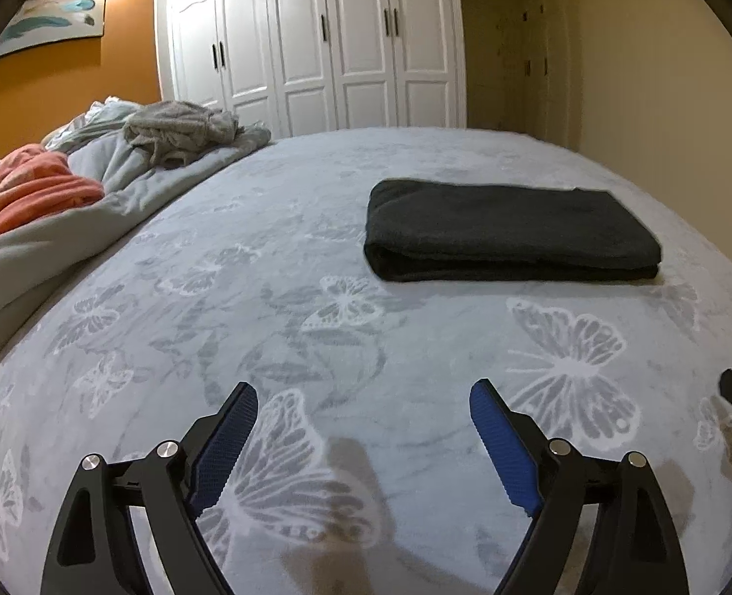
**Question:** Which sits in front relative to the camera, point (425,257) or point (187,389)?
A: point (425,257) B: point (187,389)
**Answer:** B

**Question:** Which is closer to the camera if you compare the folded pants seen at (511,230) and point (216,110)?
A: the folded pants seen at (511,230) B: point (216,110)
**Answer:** A

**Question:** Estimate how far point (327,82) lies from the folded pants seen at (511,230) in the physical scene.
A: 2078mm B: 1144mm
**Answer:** A

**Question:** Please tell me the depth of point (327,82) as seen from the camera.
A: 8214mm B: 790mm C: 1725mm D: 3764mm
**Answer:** C

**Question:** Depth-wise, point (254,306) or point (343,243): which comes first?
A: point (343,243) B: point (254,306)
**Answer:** B

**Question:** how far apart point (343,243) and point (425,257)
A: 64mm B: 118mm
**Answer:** B

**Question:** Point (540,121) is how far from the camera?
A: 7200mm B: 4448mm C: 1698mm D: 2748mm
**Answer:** D

